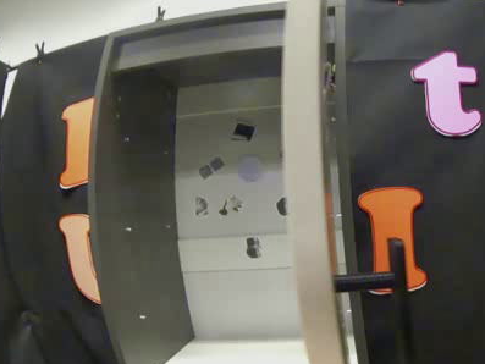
[request] what depth is the spot at <97, 253> at
Measure in mm. Reply in plain English.
[reply] Somewhere near 540 millimeters.
[request] What is the distance between the spot at <436, 285> and the spot at <97, 253>, measured point to point? Measure in mm. Reply in plain English.
[reply] They're about 808 millimeters apart.
[request] Depth estimate for the spot at <349, 109>, please. Measure in mm. Reply in plain English.
[reply] Maybe 1017 millimeters.
[request] closer to camera: the spot at <362, 35> or the spot at <436, 285>? Reply in plain English.
[reply] The spot at <436, 285> is closest.
[request] How far back from the lens is the spot at <420, 146>? Measure in mm. Reply in plain English.
[reply] I'd estimate 953 millimeters.
[request] What's the distance from my viewpoint to the spot at <460, 109>? Measure in mm. Reply in plain English.
[reply] It's roughly 936 millimeters from the lens.
